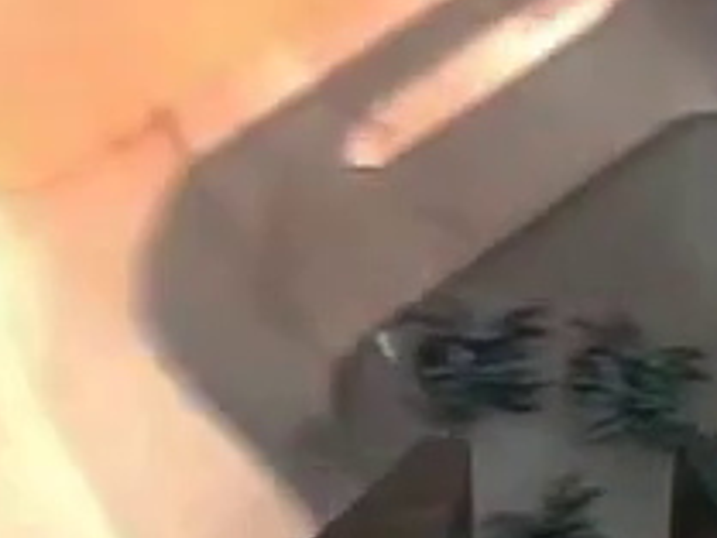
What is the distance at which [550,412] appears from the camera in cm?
22.4

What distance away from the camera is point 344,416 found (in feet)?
0.763

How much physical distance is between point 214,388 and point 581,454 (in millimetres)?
77

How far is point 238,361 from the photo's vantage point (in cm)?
24.1

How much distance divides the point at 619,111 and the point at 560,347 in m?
0.057

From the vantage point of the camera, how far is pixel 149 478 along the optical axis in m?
0.235

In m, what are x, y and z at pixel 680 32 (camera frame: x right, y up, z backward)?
(0.074, 0.054, -0.250)

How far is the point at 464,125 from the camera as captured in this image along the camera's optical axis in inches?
9.89

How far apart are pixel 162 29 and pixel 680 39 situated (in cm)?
11.3

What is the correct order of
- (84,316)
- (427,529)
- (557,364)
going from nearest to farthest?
(427,529) < (557,364) < (84,316)

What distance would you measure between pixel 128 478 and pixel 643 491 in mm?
105

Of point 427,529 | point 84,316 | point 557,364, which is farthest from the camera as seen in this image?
point 84,316

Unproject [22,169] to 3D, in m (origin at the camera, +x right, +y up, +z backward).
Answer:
(-0.071, 0.021, -0.252)

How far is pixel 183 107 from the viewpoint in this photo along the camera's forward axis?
10.33 inches

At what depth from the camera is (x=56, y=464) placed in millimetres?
240

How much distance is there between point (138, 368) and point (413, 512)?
0.166 m

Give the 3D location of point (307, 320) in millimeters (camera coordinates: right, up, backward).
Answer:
(-10, -11, -242)

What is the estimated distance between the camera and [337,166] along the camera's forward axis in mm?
177

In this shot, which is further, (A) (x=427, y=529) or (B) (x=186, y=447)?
(B) (x=186, y=447)

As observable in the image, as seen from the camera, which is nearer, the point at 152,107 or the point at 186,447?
the point at 186,447

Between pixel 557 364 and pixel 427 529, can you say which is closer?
pixel 427 529

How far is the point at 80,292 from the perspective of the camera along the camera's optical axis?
0.252 meters

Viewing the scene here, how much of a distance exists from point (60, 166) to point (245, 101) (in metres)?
0.043
